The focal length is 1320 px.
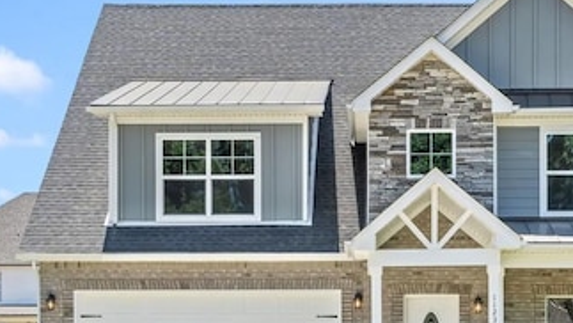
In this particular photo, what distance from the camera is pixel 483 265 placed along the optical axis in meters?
22.5

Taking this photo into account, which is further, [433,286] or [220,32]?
[220,32]

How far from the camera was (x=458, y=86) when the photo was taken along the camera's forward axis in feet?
77.5

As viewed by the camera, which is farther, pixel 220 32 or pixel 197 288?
pixel 220 32

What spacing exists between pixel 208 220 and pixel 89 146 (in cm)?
352

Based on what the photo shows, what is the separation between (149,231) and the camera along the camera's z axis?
80.3 feet

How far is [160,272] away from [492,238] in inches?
241

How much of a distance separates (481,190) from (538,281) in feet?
6.30

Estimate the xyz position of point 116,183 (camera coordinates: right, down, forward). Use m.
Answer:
(-3.14, 0.41, 24.73)

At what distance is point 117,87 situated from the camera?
1067 inches

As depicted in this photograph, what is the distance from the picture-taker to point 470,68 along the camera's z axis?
23786mm

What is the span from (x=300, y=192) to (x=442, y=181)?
3.22 meters

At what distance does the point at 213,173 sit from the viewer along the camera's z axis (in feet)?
80.7

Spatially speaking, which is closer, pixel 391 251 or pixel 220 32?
pixel 391 251

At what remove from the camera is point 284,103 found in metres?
24.1

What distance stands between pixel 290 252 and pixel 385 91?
3.38m

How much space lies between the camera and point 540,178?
23932 mm

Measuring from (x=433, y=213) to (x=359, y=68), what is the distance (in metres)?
6.07

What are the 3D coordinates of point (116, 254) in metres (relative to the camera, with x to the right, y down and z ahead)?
(-3.05, 1.67, 23.96)

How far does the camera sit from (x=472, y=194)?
23.6 metres

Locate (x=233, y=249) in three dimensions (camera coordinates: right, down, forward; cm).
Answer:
(-95, 158, 2388)
